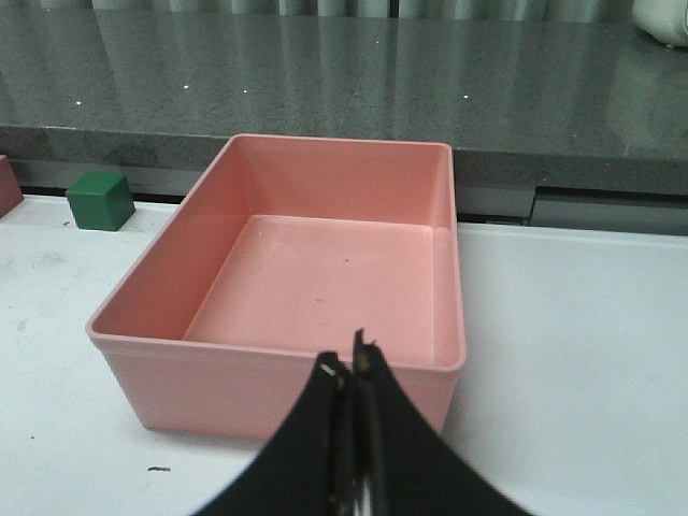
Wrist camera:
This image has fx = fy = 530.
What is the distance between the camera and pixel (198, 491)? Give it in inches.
13.9 in
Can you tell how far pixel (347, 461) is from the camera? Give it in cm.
9.4 cm
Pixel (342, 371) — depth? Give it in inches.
4.0 in
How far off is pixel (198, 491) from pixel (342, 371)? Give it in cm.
30.3 cm
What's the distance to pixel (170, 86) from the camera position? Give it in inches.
28.9 in
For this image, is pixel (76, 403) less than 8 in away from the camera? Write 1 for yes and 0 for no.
0
